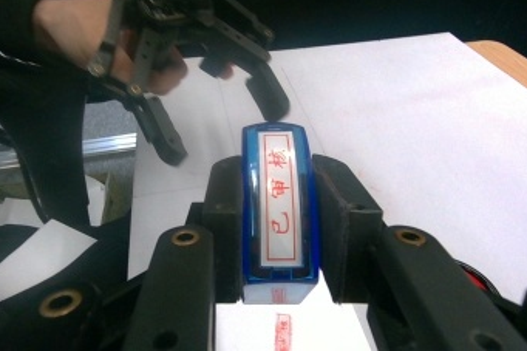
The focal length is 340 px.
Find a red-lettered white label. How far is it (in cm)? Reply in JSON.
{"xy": [277, 181], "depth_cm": 8.9}
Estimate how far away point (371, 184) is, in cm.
32.5
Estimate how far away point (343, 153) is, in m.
0.355
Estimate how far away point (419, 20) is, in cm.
75.3
